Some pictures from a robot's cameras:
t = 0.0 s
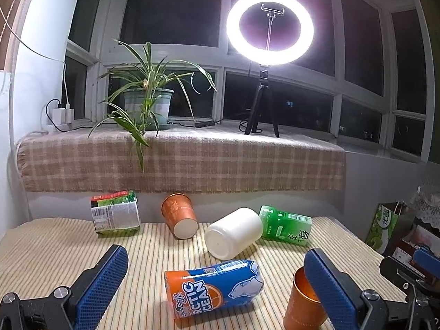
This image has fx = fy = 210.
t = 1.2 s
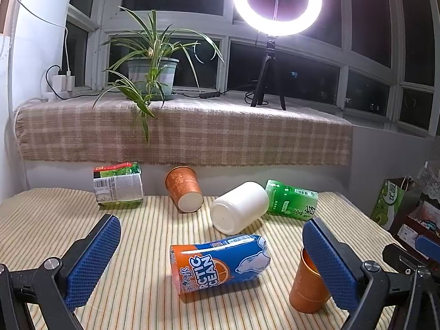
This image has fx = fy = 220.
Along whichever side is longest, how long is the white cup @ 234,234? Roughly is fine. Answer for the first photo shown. 5 inches
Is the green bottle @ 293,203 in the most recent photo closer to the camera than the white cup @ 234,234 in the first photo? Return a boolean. false
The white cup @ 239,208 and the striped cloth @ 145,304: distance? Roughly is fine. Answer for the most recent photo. 8 inches
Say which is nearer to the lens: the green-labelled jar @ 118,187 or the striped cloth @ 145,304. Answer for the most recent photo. the striped cloth
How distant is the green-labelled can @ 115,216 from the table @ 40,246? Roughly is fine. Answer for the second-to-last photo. 7 inches
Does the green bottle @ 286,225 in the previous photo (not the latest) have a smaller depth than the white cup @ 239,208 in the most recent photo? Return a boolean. false
